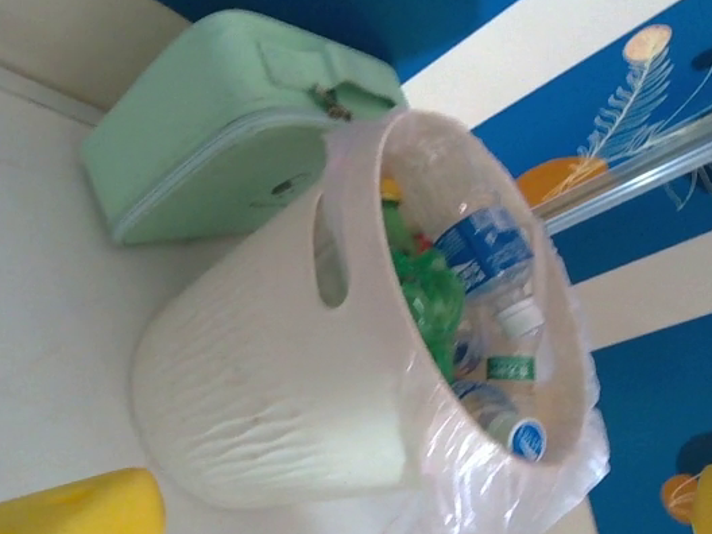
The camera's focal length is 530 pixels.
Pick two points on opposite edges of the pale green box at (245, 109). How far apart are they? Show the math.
True span: about 24.2 cm
Opposite edges: (108, 228), (328, 39)
Span in pixels = sqrt((328 - 108)^2 + (228 - 39)^2) = 290 px
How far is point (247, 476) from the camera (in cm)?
38.2
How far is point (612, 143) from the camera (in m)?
0.749
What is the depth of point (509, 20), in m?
0.526
